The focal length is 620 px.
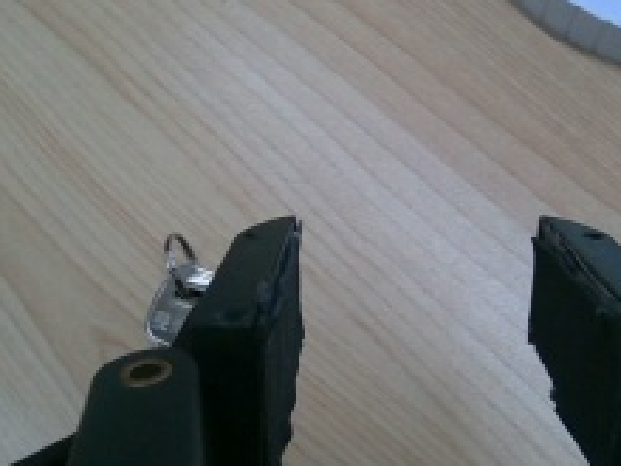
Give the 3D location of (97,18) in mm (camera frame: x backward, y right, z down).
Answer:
(-227, -76, -77)

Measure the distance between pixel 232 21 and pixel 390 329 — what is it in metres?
0.12

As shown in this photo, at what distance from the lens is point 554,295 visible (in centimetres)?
9.0

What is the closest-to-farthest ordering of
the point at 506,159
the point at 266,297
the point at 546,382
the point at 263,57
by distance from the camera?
the point at 266,297 → the point at 546,382 → the point at 506,159 → the point at 263,57

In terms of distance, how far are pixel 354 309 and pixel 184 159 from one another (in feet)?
0.24

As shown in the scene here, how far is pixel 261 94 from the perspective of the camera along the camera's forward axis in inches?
8.12

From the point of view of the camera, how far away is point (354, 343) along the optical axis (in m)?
0.17

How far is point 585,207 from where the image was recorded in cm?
17.7

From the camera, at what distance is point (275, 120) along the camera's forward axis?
0.664 feet

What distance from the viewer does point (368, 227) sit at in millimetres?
186

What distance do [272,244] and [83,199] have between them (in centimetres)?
13.0

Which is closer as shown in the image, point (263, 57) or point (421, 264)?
point (421, 264)

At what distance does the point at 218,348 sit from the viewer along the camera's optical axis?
73mm

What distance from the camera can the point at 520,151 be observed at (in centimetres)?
18.6

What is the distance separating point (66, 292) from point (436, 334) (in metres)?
0.11

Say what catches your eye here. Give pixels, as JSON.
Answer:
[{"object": "key", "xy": [179, 297]}]

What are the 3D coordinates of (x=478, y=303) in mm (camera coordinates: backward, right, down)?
(-173, 48, 20)

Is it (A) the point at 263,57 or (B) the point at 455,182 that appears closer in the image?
(B) the point at 455,182
